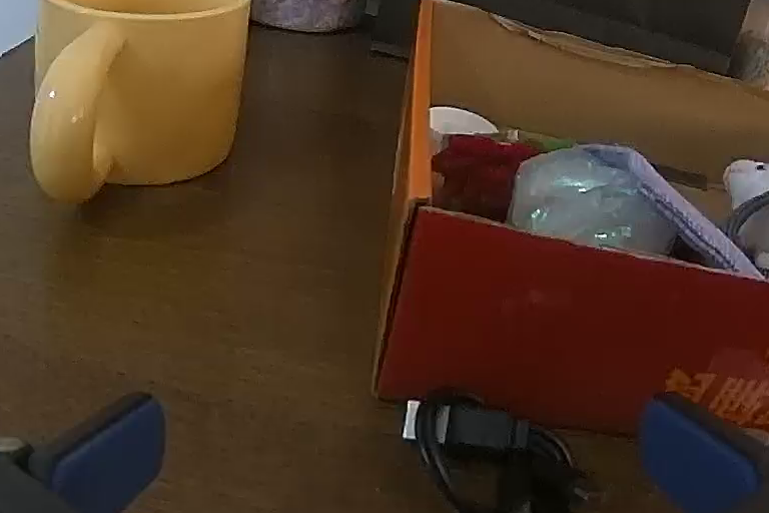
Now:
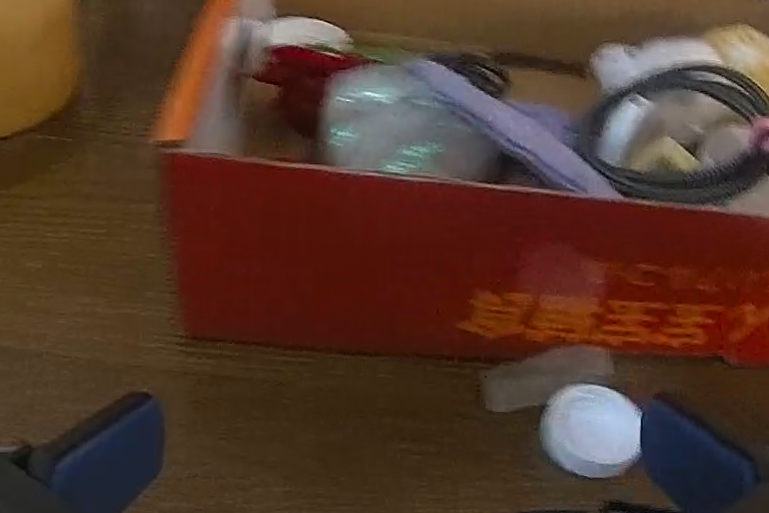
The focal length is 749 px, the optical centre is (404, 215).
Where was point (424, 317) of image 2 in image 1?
[616, 392]
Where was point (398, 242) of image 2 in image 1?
[614, 317]
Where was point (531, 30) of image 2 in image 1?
[661, 140]
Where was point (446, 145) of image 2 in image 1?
[635, 233]
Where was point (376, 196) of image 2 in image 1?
[608, 271]
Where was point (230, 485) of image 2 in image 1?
out of view
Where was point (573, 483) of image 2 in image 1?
out of view
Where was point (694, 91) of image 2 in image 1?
out of view
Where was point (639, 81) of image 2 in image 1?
out of view
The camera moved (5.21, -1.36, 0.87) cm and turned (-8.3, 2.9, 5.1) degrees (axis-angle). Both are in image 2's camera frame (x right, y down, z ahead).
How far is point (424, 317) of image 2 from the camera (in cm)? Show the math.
In image 1: (616, 392)
Lens distortion: too large to triangulate
Estimated depth ≈ 22.2 cm
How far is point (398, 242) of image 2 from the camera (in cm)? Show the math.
In image 1: (614, 317)
Lens distortion: too large to triangulate
Estimated depth ≈ 20.1 cm
